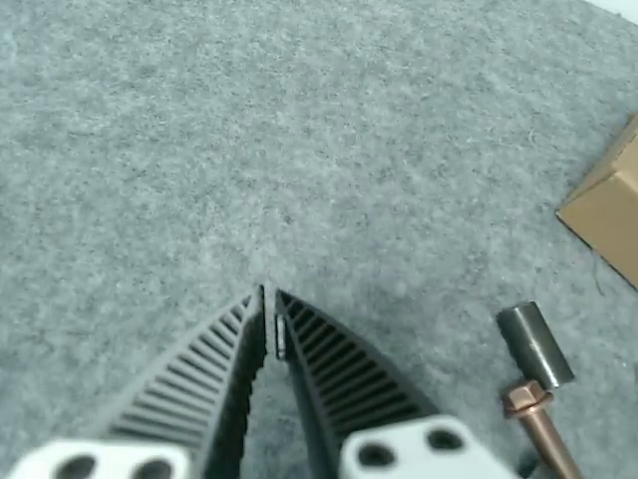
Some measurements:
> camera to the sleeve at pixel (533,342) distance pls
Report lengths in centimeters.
About 17.4 centimetres
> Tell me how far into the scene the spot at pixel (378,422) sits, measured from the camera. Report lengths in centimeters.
About 8.5 centimetres
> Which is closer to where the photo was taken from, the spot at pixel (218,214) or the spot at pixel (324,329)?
The spot at pixel (324,329)
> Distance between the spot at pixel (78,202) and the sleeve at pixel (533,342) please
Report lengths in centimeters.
About 18.2 centimetres
